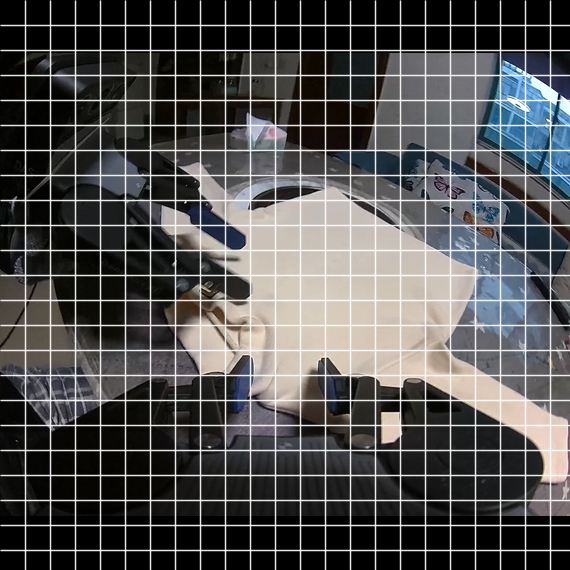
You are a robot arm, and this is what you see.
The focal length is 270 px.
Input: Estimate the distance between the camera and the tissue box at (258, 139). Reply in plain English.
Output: Its depth is about 56.4 centimetres.
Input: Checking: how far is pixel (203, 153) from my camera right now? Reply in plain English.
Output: Around 54.7 centimetres.
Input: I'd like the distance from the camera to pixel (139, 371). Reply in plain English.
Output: Roughly 16.5 centimetres from the viewpoint.
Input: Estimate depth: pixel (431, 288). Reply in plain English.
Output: 27.7 centimetres or so.
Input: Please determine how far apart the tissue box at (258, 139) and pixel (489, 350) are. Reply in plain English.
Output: roughly 64.0 centimetres
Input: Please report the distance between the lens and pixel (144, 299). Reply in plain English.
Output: 21.1 centimetres.
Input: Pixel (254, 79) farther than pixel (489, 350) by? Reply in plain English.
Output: Around 185.8 centimetres deeper.
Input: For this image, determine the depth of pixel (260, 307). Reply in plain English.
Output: Maybe 21.5 centimetres.
